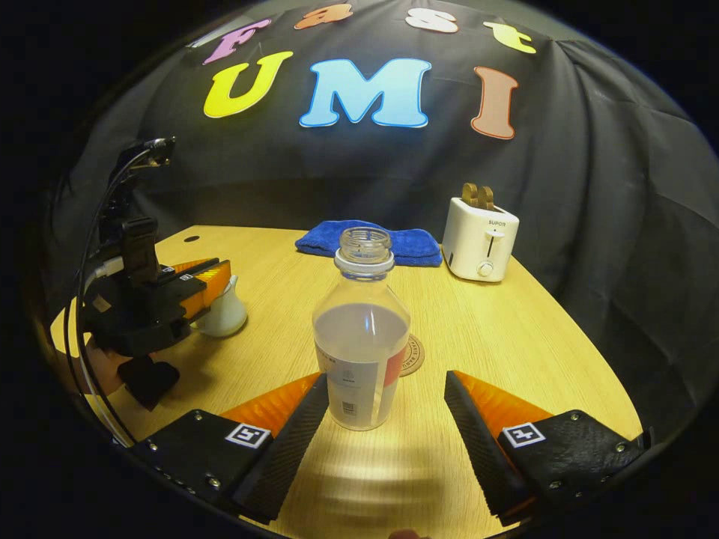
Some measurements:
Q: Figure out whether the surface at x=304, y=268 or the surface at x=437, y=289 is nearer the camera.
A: surface at x=437, y=289
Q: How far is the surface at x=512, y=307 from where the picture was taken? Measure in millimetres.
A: 351
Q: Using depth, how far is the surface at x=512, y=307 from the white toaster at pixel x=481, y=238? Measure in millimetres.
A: 152
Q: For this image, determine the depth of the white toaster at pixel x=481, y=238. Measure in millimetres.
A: 384
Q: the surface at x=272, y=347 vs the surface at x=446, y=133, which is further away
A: surface at x=446, y=133
